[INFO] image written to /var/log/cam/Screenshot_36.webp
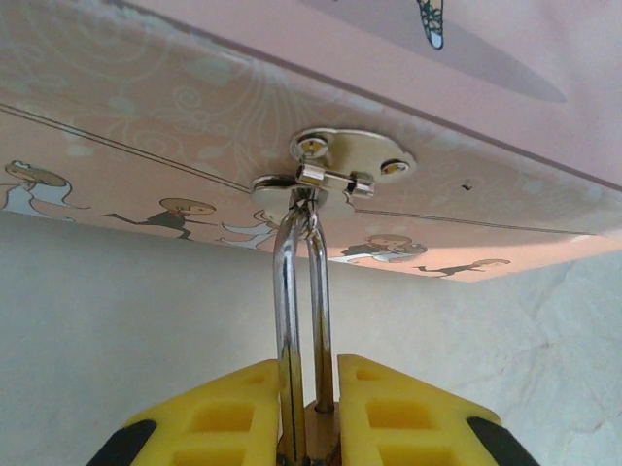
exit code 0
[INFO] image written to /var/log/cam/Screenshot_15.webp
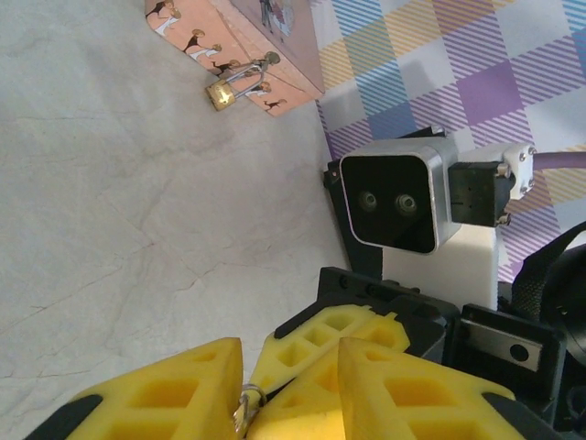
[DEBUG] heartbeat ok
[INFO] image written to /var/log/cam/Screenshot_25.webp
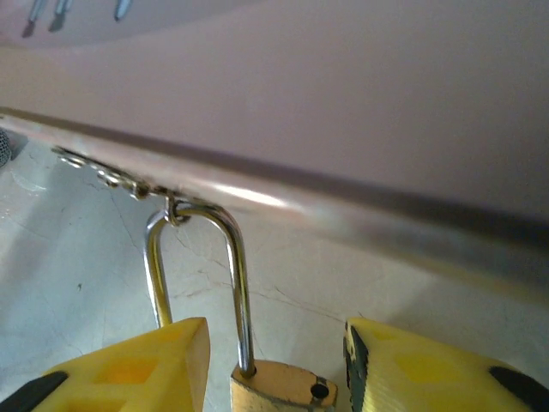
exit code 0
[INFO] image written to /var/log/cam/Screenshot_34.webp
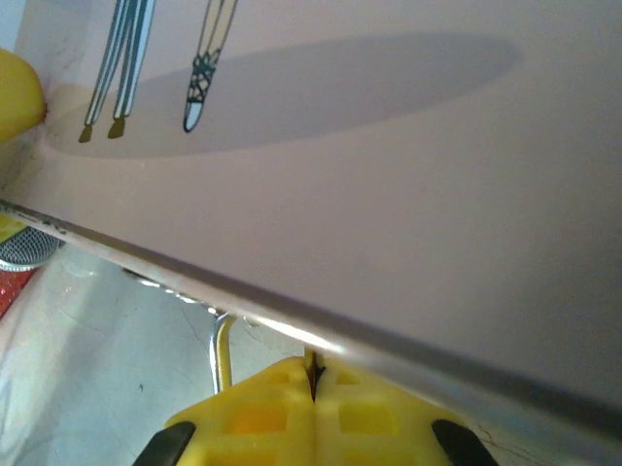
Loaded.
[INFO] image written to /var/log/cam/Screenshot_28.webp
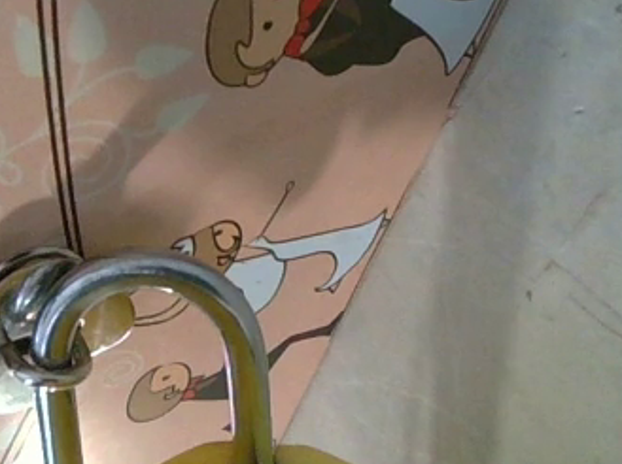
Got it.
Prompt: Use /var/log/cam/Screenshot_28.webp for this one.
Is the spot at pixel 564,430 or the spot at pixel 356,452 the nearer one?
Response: spot at pixel 564,430

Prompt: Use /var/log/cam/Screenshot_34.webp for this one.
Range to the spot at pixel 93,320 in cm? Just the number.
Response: 25.1

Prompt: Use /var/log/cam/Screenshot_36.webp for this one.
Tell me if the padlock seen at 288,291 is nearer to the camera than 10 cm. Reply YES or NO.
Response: YES

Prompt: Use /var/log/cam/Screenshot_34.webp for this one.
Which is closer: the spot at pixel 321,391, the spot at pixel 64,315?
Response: spot at pixel 321,391

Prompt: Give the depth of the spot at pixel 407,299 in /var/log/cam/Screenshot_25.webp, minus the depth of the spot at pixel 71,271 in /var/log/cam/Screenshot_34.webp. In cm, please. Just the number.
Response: -19.4

